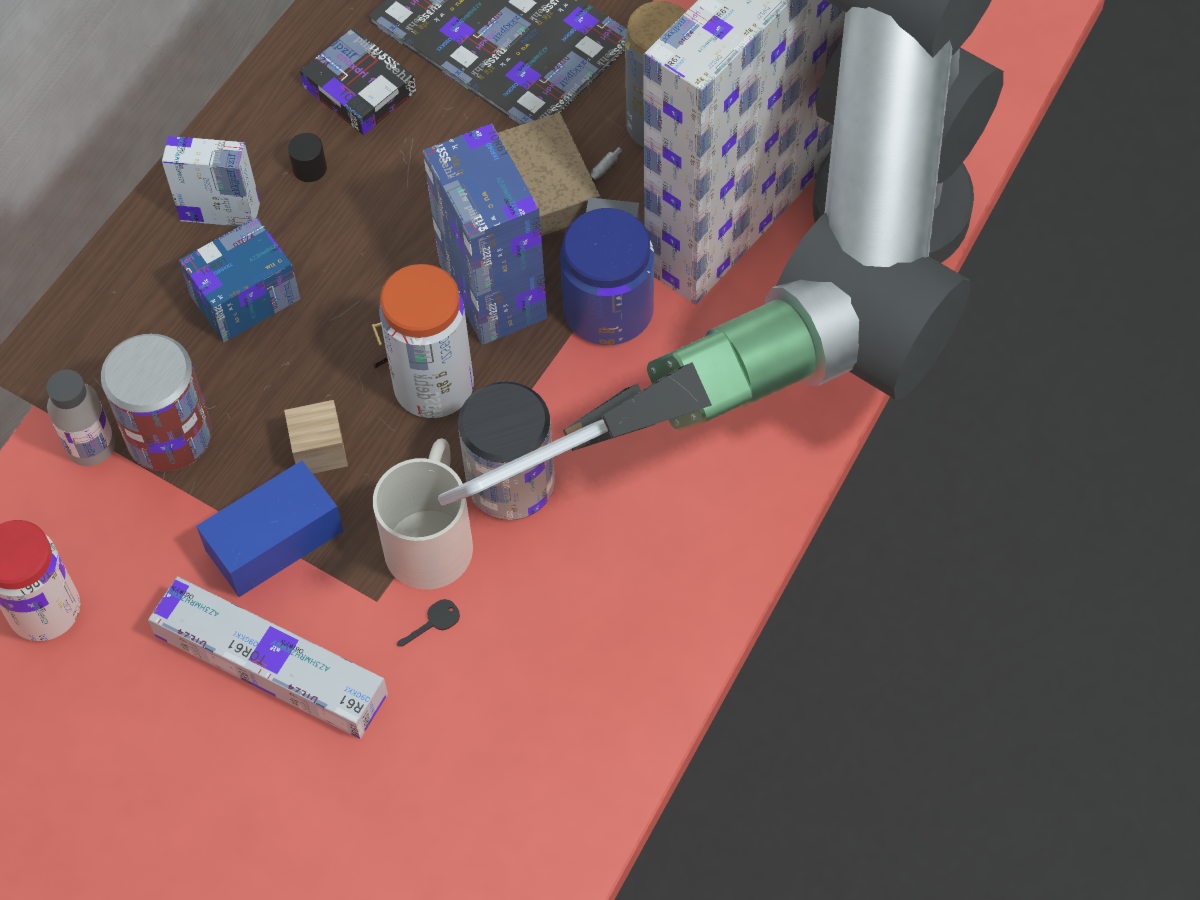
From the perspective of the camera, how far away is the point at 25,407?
2.785m

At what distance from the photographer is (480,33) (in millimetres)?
2213

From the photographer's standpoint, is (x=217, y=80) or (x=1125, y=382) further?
(x=1125, y=382)

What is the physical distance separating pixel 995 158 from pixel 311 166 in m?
0.616

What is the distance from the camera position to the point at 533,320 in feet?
6.774

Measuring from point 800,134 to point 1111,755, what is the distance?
1144 millimetres

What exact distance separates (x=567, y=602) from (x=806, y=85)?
0.475 m

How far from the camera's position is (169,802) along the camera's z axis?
1868 millimetres

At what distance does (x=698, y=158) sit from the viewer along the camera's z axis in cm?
188.6

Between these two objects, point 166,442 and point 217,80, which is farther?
point 217,80

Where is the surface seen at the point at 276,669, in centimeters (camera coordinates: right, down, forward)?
(-25.6, 17.4, 188.3)

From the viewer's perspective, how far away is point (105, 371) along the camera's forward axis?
6.326 ft

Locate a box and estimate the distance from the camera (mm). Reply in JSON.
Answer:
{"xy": [268, 657], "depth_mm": 1888}

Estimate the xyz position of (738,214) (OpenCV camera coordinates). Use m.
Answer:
(0.118, -0.201, 2.031)

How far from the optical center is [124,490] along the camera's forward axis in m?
2.001

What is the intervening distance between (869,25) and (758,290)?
377 millimetres

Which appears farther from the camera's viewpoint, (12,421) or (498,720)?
(12,421)

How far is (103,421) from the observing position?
6.495 feet

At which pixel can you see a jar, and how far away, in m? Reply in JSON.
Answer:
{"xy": [34, 583], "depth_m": 1.855}
